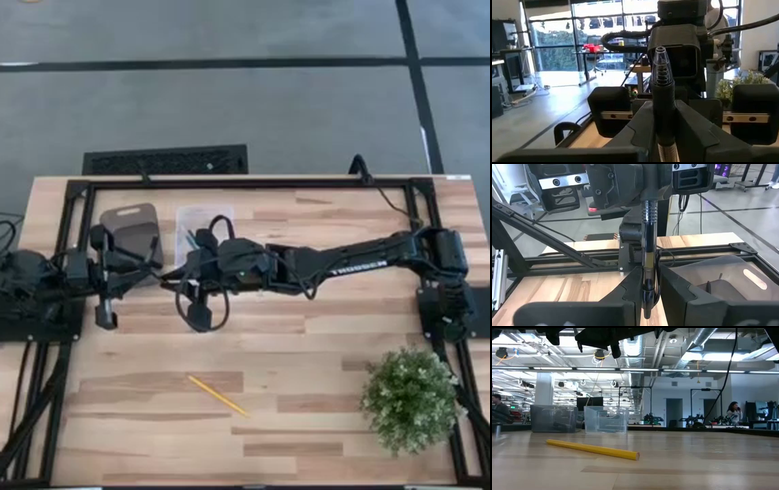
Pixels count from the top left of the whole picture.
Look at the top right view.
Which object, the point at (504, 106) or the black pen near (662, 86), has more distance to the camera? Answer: The point at (504, 106) sits farther back.
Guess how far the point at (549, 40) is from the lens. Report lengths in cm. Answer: 505.7 cm from the camera.
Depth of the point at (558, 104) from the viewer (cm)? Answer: That's 362.5 cm.
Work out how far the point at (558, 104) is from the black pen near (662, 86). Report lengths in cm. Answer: Best guess: 384.4 cm.
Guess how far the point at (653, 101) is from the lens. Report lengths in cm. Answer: Somewhere near 8.9 cm.
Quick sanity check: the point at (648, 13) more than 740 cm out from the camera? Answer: No
